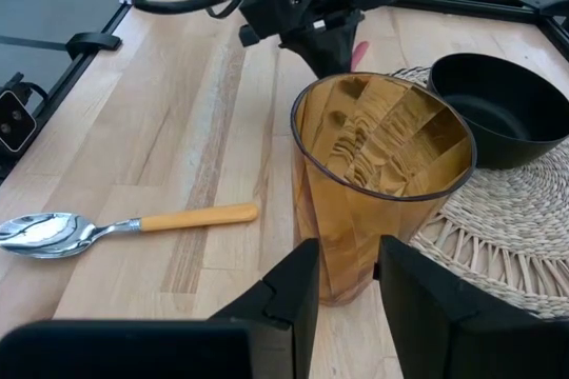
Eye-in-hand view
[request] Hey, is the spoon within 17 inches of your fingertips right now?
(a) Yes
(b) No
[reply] a
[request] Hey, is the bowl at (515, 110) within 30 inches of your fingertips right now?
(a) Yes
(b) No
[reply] a
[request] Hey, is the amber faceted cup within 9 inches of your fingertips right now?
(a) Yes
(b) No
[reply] a
